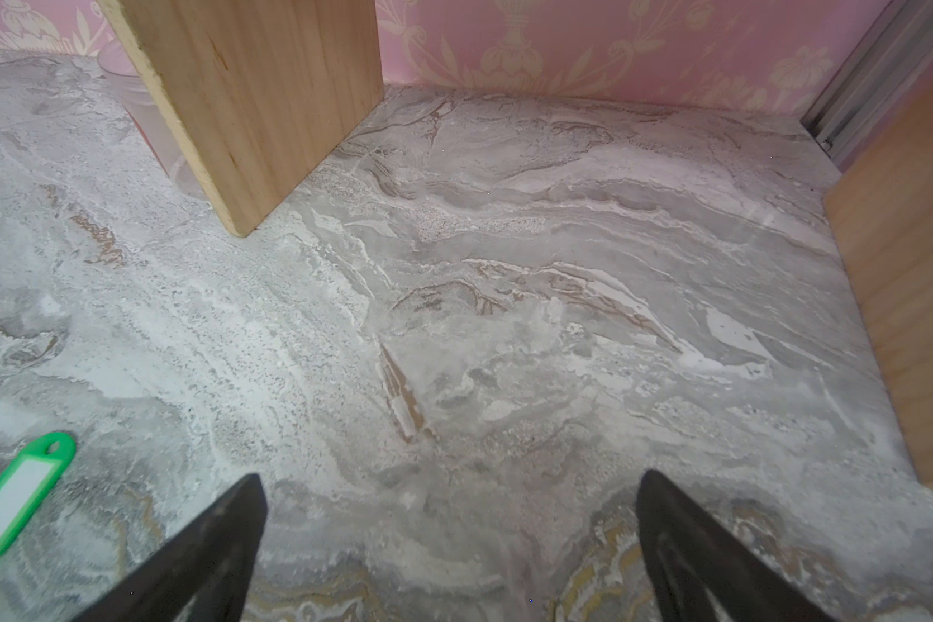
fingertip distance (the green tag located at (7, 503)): 7.6 inches
